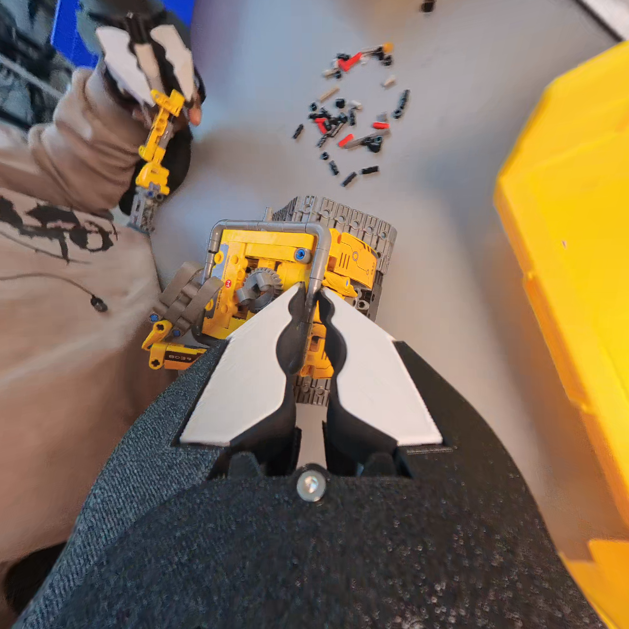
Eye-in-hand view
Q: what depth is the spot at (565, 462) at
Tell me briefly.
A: In camera coordinates, the spot at (565, 462) has a depth of 172 millimeters.
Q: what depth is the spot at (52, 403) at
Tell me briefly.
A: In camera coordinates, the spot at (52, 403) has a depth of 258 millimeters.
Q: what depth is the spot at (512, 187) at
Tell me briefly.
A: In camera coordinates, the spot at (512, 187) has a depth of 156 millimeters.
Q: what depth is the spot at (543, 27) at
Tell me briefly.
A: In camera coordinates, the spot at (543, 27) has a depth of 200 millimeters.
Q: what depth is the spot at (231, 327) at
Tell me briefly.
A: In camera coordinates, the spot at (231, 327) has a depth of 167 millimeters.
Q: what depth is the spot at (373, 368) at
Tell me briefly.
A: In camera coordinates, the spot at (373, 368) has a depth of 84 millimeters.
